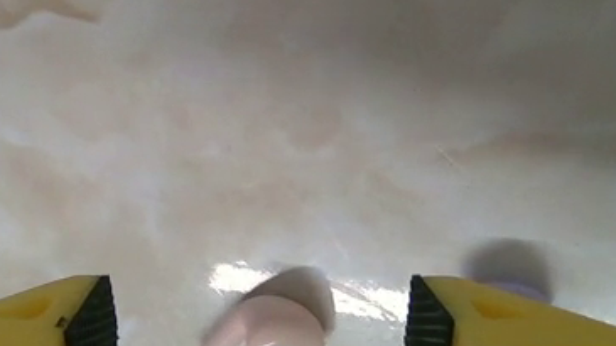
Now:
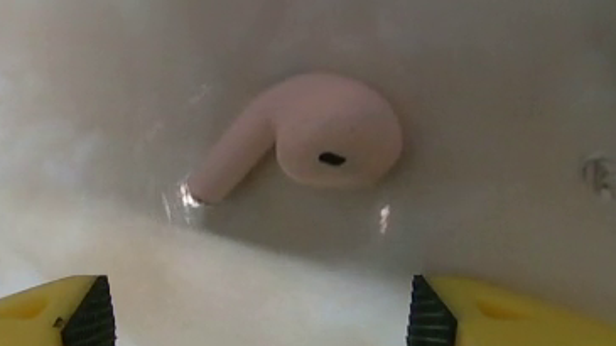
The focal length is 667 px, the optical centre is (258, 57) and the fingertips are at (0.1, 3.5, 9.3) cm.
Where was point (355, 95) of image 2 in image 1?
[294, 310]
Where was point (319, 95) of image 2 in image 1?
[273, 308]
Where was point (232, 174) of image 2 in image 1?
out of view
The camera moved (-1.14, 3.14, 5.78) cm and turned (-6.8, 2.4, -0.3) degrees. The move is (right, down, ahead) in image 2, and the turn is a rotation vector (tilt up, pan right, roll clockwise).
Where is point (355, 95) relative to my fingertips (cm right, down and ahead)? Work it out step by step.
In image 1: (294, 310)
Lens distortion: small
Corrected for the turn = (294, 310) rotated by (6.8, -2.4, 0.3) degrees = (264, 223)
Shift in y = 223 - 95 = 128 px
Pixels from centre = 223 - 57 = 166 px
Depth = (focal length * move down - pixels from centre * move ahead) / shift = (667 * 3.14 - 166 * 5.78) / 128 = (2094.38 - 959.48) / 128 = 1134.9 / 128 = 8.9 cm
Right of the camera = (x - centre x) * depth / focal length = (355 - 258) * 8.9 / 667 = 1.3 cm
Down from the camera = (y - centre y) * depth / focal length = (95 - 57) * 8.9 / 667 = 0.5 cm
From the fingertips = (right, down, depth) - fingertips = (1.3, 0.5, 8.9) - (0.1, 3.5, 9.3) = (1.2, -3.0, -0.4) cm
Would closing now pinch that exact spot? no
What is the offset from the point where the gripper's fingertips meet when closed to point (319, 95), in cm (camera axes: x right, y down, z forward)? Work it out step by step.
In image 1: (273, 308)
Lens distortion: small
Corrected for the turn = (273, 308) rotated by (6.8, -2.4, 0.3) degrees = (244, 221)
Shift in y = 221 - 95 = 126 px
Pixels from centre = 221 - 57 = 164 px
Depth = (focal length * move down - pixels from centre * move ahead) / shift = (667 * 3.14 - 164 * 5.78) / 126 = (2094.38 - 947.92) / 126 = 1146.46 / 126 = 9.1 cm
Right of the camera = (x - centre x) * depth / focal length = (319 - 258) * 9.1 / 667 = 0.8 cm
Down from the camera = (y - centre y) * depth / focal length = (95 - 57) * 9.1 / 667 = 0.5 cm
From the fingertips = (right, down, depth) - fingertips = (0.8, 0.5, 9.1) - (0.1, 3.5, 9.3) = (0.7, -3.0, -0.2) cm
Would closing now pinch that exact spot? no
